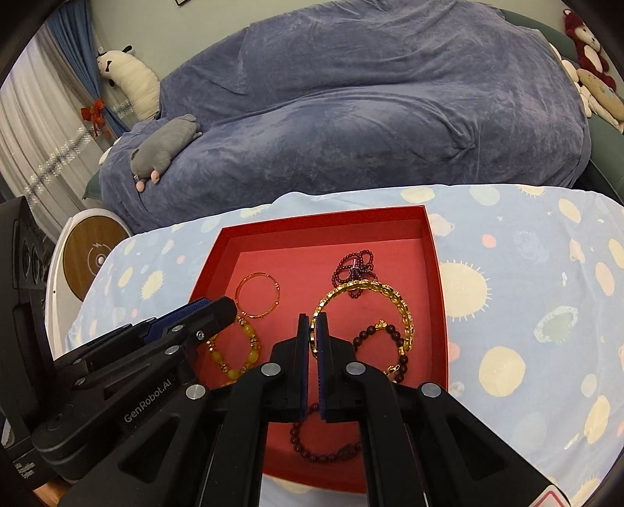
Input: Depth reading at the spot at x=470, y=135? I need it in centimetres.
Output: 52.5
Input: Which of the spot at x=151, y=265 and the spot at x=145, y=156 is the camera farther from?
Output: spot at x=145, y=156
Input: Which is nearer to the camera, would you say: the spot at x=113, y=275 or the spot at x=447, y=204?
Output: spot at x=447, y=204
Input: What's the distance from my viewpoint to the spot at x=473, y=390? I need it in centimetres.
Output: 14.6
